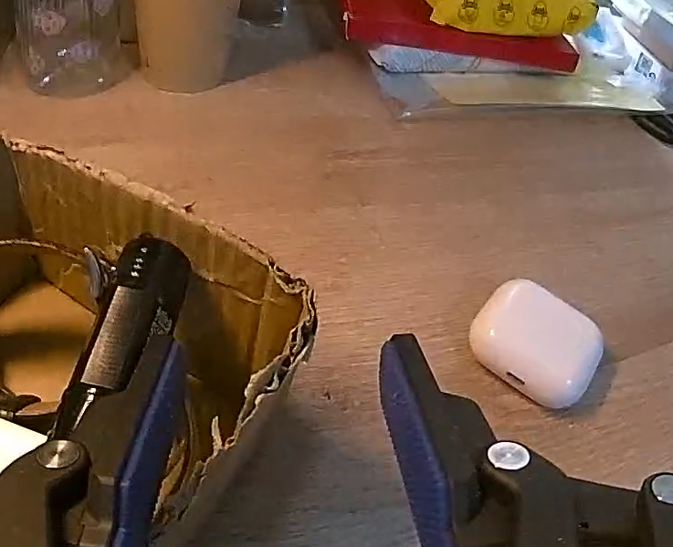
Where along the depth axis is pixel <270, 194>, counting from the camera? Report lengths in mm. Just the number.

260

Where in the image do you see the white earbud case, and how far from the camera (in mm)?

<537, 343>, 199 mm

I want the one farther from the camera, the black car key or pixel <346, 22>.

not visible

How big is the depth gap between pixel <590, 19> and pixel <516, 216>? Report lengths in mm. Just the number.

77

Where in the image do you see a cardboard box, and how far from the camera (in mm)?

<236, 261>, 141 mm

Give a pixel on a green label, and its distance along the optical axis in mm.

green label not found

